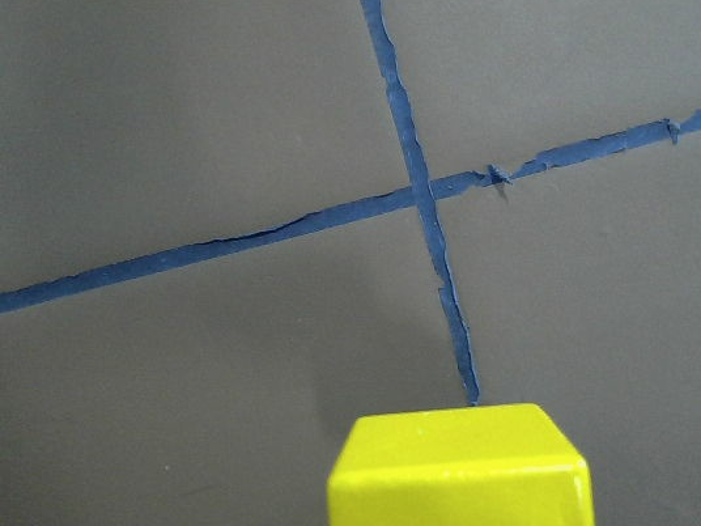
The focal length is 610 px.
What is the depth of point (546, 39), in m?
0.305
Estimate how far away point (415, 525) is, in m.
0.120
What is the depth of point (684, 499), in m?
0.286
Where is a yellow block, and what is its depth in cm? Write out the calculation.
Pixel: (480, 486)
Edges: (328, 486), (590, 486)
Size in pixels = 590 - 328 = 262 px
Physical size: about 5.2 cm
Distance = focal length * physical size / size in pixels = 610 * 5.2 / 262 = 12.1 cm
